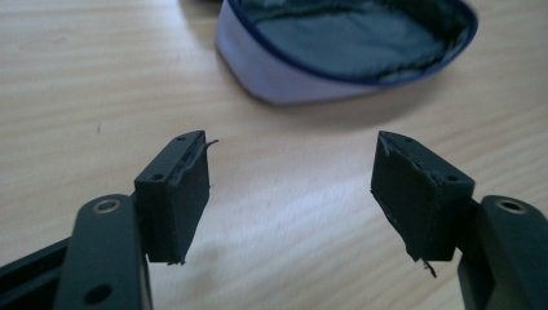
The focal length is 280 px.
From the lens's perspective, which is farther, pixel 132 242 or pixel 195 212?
pixel 195 212

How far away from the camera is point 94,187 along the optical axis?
14.8 centimetres

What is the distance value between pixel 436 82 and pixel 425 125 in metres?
0.06

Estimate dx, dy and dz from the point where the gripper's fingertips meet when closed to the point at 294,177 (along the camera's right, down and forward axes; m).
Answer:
(0.007, 0.018, 0.065)

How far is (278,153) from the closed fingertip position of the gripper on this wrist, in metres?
0.07

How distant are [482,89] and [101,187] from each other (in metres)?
0.32

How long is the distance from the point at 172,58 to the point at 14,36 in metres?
0.11

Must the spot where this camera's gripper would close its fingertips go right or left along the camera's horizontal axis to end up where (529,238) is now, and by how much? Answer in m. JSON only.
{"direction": "right", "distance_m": 0.049}

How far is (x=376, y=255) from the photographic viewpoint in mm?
155

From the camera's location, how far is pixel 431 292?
0.15m

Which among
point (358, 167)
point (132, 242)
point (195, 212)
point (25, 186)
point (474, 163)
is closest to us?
point (132, 242)

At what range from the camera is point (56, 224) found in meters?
0.14

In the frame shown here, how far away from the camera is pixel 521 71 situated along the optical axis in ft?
0.95

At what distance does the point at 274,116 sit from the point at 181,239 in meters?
0.13

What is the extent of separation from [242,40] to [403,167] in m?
0.14

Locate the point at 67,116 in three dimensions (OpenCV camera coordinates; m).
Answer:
(-0.124, -0.023, 0.168)

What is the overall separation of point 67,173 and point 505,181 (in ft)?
0.93

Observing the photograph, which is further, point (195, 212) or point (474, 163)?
point (474, 163)

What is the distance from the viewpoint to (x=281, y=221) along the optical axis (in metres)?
0.16

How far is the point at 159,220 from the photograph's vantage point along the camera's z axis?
2.96 inches

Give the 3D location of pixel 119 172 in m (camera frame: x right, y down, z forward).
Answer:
(-0.086, 0.010, 0.155)

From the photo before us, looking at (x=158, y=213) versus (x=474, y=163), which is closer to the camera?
(x=158, y=213)

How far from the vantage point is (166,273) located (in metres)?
0.13

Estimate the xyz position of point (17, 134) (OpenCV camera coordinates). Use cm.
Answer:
(-14.4, -1.1, 15.6)

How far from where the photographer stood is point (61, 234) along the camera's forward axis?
0.436ft

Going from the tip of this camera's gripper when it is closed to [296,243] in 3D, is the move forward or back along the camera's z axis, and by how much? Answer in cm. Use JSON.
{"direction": "forward", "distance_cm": 4.3}

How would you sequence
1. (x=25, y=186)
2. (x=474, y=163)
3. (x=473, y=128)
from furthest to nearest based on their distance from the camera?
(x=473, y=128) > (x=474, y=163) > (x=25, y=186)
